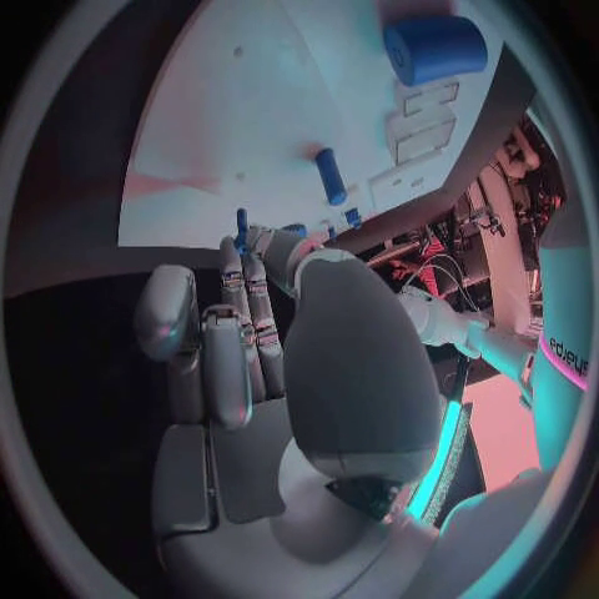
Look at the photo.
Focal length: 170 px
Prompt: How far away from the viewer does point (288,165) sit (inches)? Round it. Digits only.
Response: 5

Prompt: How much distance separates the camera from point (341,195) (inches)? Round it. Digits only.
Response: 5

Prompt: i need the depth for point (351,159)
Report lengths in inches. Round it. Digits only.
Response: 6

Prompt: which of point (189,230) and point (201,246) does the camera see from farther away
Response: point (201,246)

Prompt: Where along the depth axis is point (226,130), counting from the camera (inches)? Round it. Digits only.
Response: 3

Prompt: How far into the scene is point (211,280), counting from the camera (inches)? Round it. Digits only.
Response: 12

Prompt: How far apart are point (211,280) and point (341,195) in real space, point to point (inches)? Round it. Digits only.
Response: 11

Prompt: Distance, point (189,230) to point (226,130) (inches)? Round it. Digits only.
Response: 5

